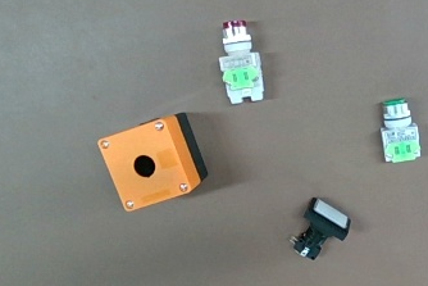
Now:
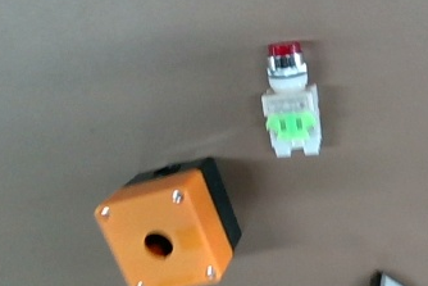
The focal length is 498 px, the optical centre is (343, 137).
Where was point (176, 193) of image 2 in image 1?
[157, 123]
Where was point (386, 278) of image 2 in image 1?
[319, 201]
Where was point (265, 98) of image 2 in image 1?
[222, 58]
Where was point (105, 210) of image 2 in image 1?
[105, 143]
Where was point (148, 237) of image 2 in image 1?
[136, 160]
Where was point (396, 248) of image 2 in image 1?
[326, 177]
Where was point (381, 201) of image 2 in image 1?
[311, 140]
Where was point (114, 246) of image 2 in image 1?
[111, 169]
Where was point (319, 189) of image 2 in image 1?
[265, 132]
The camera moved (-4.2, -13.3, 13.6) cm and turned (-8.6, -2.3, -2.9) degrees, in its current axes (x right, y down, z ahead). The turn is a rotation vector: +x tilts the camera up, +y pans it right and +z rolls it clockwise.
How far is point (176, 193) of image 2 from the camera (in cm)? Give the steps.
In image 1: (157, 123)
Lens distortion: small
Corrected for the turn = (157, 123) rotated by (8.6, 2.3, 2.9) degrees = (179, 39)
Parallax in y = 39 - 193 = -154 px
Pixels from centre = 39 - 137 = -98 px
Depth = (focal length · move down - pixels from centre · move ahead) / parallax = (498 · (-13.3) - (-98) · 13.6) / (-154) = (-6623.4 - (-1332.8)) / (-154) = -5290.6 / (-154) = 34.4 cm
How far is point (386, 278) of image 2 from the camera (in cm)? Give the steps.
In image 1: (319, 201)
Lens distortion: small
Corrected for the turn = (319, 201) rotated by (8.6, 2.3, 2.9) degrees = (338, 125)
Parallax in y = 125 - 278 = -153 px
Pixels from centre = 125 - 137 = -12 px
Depth = (focal length · move down - pixels from centre · move ahead) / parallax = (498 · (-13.3) - (-12) · 13.6) / (-153) = (-6623.4 - (-163.2)) / (-153) = -6460.2 / (-153) = 42.2 cm
